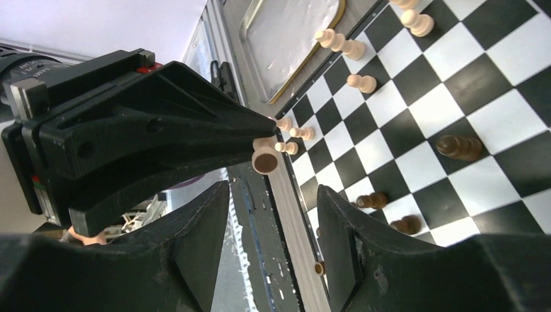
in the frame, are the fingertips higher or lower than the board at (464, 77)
lower

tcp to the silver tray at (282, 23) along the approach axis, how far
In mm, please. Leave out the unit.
331

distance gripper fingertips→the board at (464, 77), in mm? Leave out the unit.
167

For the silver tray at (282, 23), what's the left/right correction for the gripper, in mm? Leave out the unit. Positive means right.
+10

